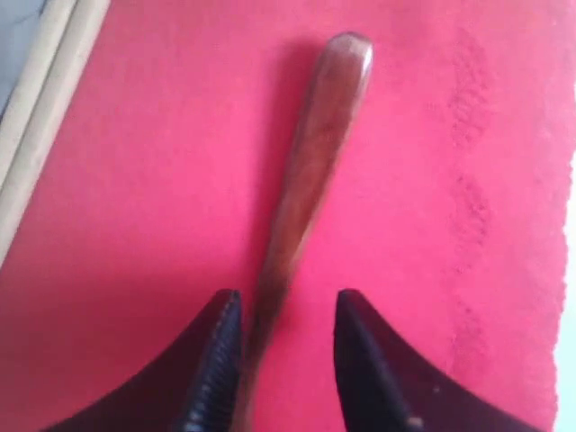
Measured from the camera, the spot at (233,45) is 12.2 cm away.
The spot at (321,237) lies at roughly 13.0 cm from the camera.
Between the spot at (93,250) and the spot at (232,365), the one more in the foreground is the spot at (232,365).
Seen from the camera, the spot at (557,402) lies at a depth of 13.9 cm.
